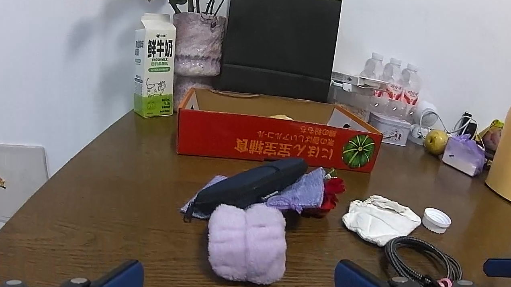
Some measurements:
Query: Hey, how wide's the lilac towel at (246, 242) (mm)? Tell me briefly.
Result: Approximately 54 millimeters.
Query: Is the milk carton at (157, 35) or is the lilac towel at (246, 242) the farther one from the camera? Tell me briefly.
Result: Looks like the milk carton.
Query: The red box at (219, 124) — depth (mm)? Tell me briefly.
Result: Maybe 427 millimeters.
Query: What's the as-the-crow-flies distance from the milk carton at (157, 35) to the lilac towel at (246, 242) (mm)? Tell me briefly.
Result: Looks like 536 millimeters.
